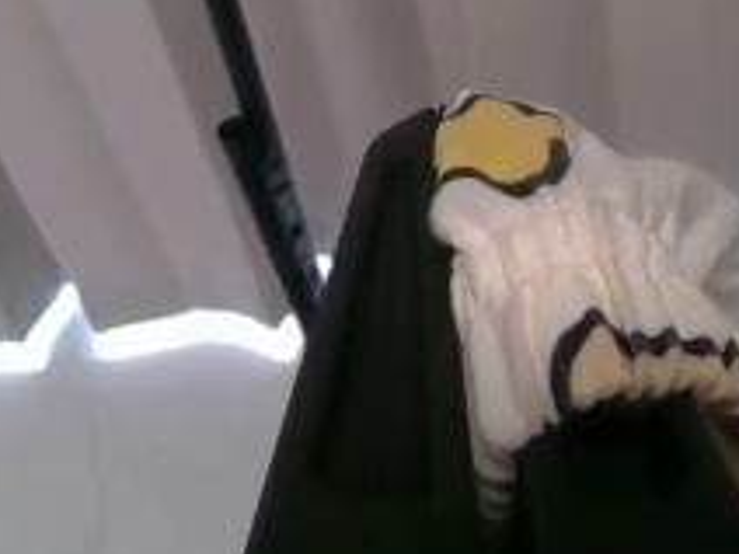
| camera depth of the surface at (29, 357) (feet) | 5.2 |
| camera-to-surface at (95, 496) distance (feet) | 4.8 |
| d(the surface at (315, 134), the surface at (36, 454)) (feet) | 1.8 |
